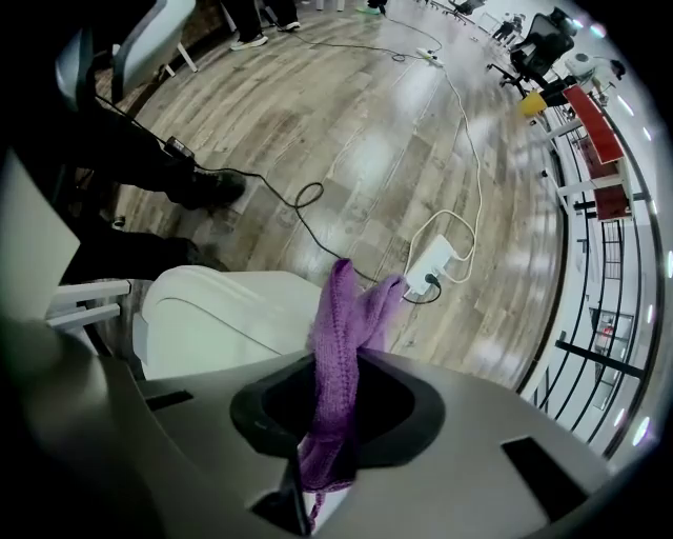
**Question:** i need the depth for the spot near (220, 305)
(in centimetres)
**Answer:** Around 10.9 cm

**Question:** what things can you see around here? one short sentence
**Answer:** i can see a purple knitted item, white power strips with cables, office chairs, a red-topped table, a black railing and some people's legs.

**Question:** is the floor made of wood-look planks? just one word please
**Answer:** yes

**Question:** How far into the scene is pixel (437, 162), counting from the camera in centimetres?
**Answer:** Around 52.8 cm

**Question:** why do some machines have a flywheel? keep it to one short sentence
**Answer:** a flywheel stores spinning energy so the machine runs more smoothly.

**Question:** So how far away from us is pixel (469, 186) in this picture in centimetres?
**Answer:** Around 54.4 cm

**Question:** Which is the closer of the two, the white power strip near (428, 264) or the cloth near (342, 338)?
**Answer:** The cloth

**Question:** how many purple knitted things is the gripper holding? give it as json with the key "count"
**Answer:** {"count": 1}

